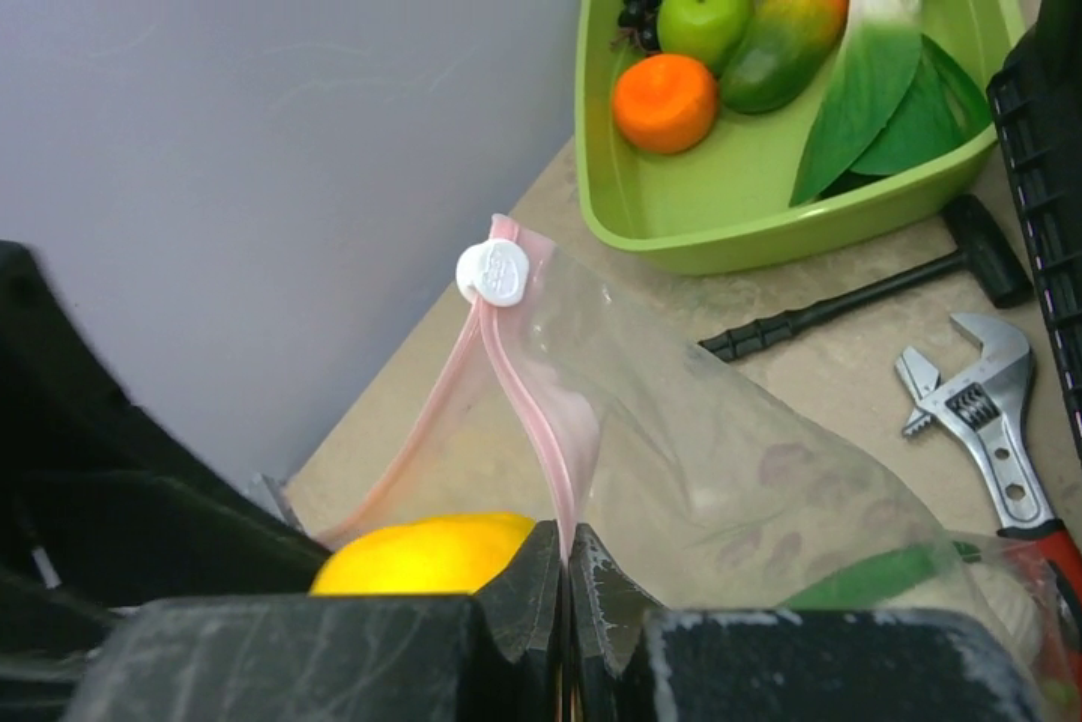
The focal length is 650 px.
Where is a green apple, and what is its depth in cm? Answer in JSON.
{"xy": [702, 44], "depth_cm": 51.1}
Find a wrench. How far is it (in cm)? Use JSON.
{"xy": [977, 405], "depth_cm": 35.6}
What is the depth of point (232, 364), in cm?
55.7
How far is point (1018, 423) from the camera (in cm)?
34.4
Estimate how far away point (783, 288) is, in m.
0.451
